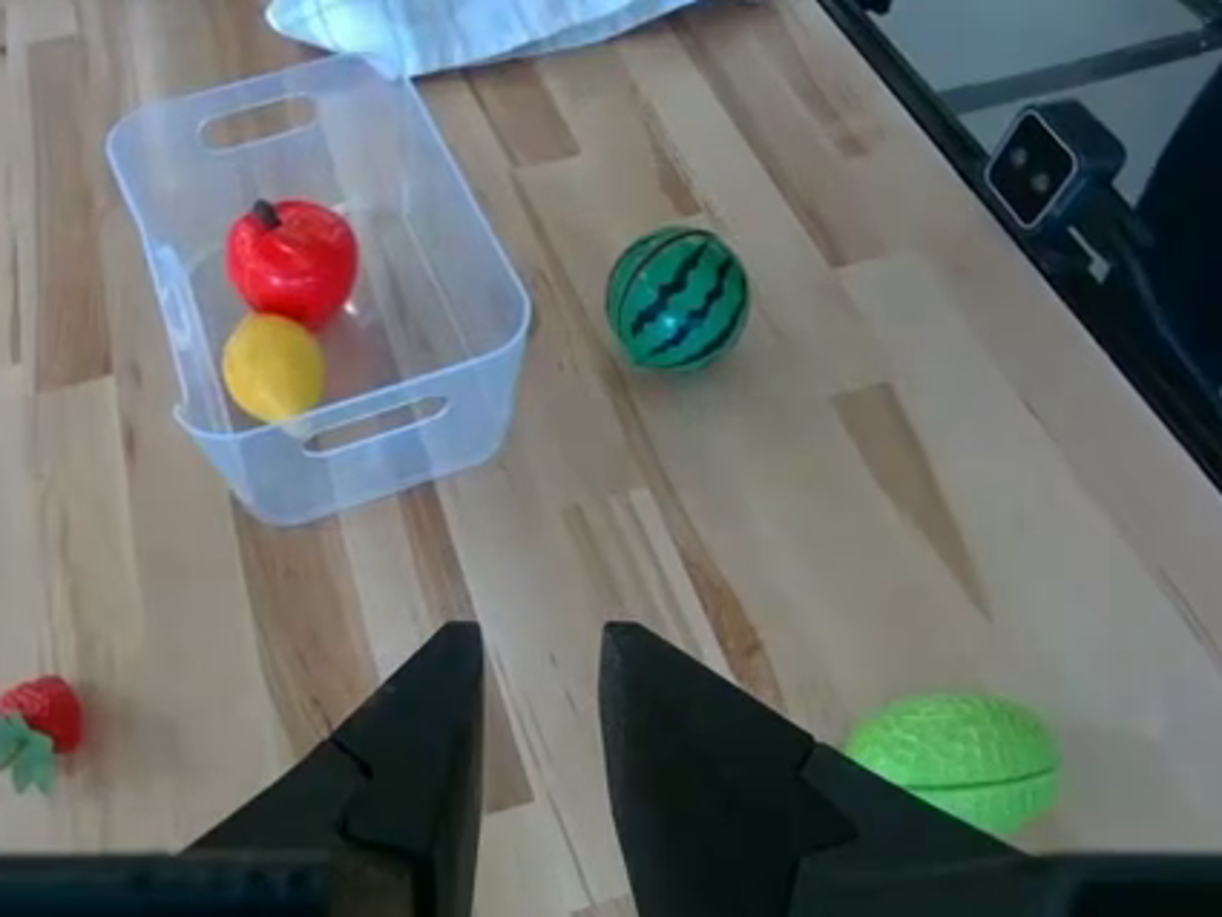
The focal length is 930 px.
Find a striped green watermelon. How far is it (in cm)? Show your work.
Position in the image: (680, 280)
Opposite edges: (608, 298), (749, 298)
Span in pixels = 749 - 608 = 141 px
Real span ≈ 6.0 cm
Depth = focal length · real span / span in pixels = 930 · 6.0 / 141 = 39.6 cm
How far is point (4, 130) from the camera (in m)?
0.545
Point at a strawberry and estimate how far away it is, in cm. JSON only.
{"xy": [27, 731], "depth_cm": 33.2}
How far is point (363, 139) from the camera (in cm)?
48.6
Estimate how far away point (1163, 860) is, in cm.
3.7
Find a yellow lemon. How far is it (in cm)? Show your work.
Position in the image: (271, 355)
Opposite edges: (222, 367), (323, 367)
Span in pixels = 323 - 222 = 101 px
Real span ≈ 4.2 cm
Depth = focal length · real span / span in pixels = 930 · 4.2 / 101 = 38.7 cm
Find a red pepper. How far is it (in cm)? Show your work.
Position in the image: (288, 265)
Opposite edges: (228, 264), (357, 264)
Span in pixels = 357 - 228 = 129 px
Real span ≈ 5.7 cm
Depth = focal length · real span / span in pixels = 930 · 5.7 / 129 = 41.1 cm
